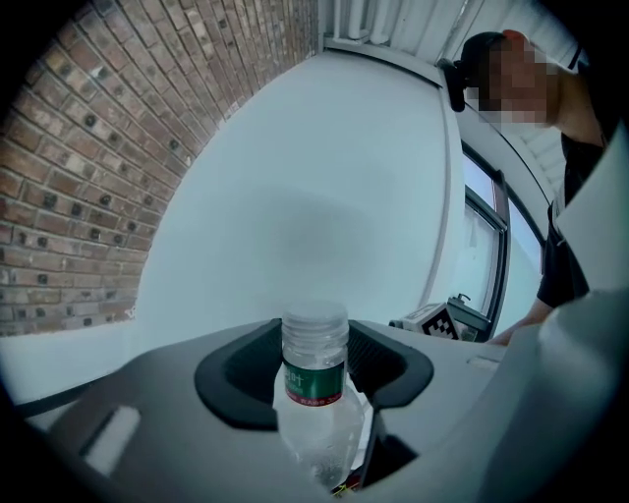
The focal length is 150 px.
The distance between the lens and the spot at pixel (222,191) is 465 millimetres.
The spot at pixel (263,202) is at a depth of 456 millimetres.
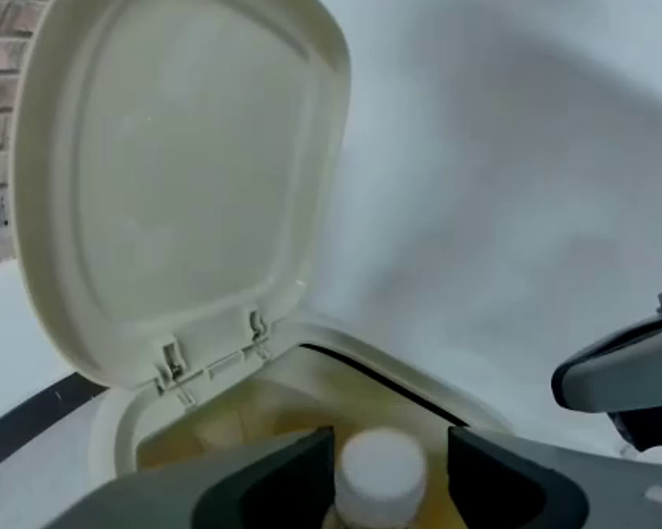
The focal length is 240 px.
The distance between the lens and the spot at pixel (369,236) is 284 millimetres.
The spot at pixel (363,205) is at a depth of 282 millimetres.
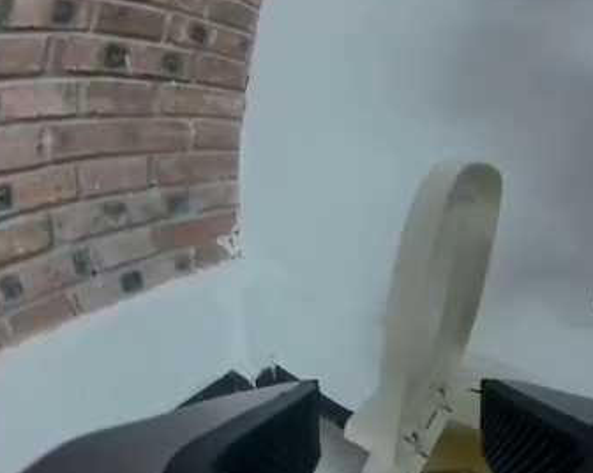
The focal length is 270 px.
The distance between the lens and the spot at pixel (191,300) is 573 millimetres.
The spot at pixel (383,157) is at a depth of 370 millimetres.
